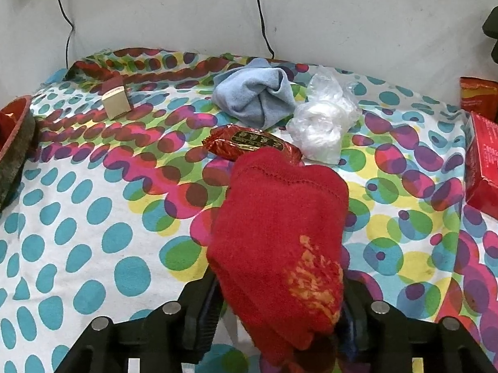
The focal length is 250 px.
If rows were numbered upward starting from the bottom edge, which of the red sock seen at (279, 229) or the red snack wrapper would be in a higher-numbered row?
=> The red snack wrapper
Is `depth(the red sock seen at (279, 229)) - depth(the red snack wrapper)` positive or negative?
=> Negative
